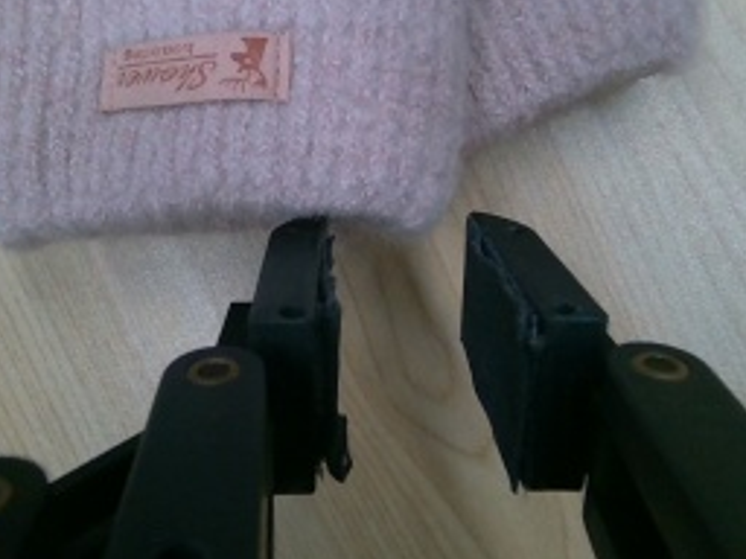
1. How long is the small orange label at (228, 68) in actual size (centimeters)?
3.1 cm
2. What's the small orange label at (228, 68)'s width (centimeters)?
1.1 cm
